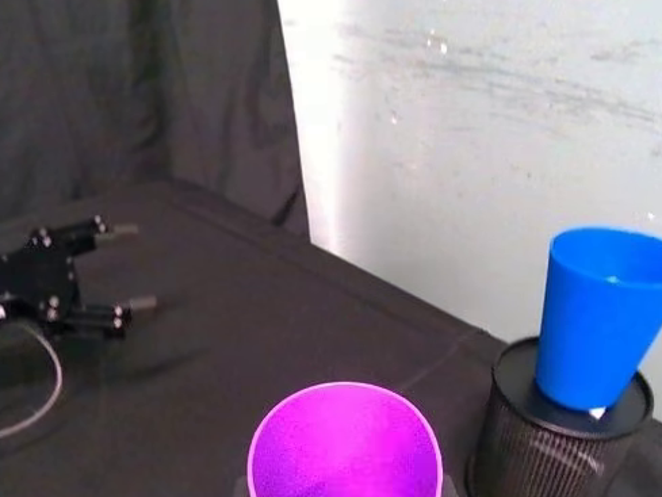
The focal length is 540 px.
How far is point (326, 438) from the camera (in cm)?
16.9
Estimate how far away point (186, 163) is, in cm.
87.6
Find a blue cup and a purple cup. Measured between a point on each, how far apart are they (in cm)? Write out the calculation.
Blue cup: pixel (596, 263), depth ≈ 28.5 cm
Purple cup: pixel (343, 471), depth ≈ 17.5 cm
Offset in the image plane ≈ 16.6 cm
Depth offset = 28.5 - 17.5 = 11.0 cm
Straight-line distance = √(offset in the image plane² + depth offset²) = √(16.6² + 11.0²) = 19.9 cm
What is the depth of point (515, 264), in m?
0.764
